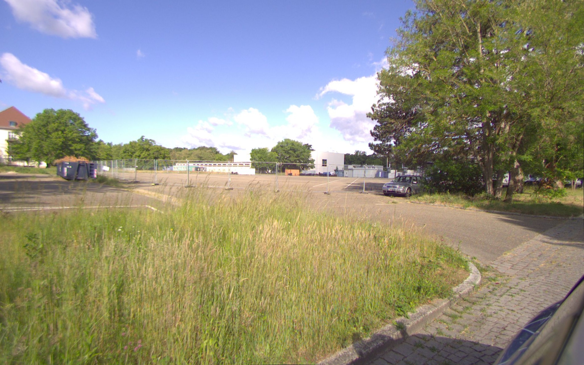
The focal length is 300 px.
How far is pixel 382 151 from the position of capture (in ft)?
78.1

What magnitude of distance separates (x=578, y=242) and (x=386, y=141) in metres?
17.3

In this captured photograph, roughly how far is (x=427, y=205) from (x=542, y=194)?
9.44 meters

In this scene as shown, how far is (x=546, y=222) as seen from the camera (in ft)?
33.9

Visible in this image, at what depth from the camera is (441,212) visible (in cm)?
1198

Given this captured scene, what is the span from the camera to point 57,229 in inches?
169

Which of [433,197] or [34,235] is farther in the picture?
[433,197]

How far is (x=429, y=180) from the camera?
19176mm

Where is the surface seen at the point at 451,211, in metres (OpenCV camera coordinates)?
(6.78, 1.29, 12.52)

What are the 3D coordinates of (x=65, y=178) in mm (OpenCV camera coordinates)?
(-18827, -32, 25589)

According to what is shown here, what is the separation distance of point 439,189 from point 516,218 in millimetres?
6566

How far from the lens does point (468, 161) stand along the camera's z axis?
1666 cm

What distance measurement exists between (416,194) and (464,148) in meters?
4.64

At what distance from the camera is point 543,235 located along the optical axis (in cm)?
816

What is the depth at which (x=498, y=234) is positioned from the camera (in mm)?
7904

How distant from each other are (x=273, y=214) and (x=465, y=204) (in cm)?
1232

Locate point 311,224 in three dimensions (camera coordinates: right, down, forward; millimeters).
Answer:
(524, 969, 6761)

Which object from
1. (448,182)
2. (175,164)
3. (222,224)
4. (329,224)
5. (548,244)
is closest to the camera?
(222,224)

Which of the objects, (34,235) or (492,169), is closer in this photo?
(34,235)

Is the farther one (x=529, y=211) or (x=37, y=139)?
(x=37, y=139)

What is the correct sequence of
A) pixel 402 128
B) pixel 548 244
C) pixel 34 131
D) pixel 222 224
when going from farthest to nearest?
pixel 34 131
pixel 402 128
pixel 548 244
pixel 222 224

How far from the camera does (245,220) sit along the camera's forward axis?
5.21 m

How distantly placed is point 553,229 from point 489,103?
6.61 metres
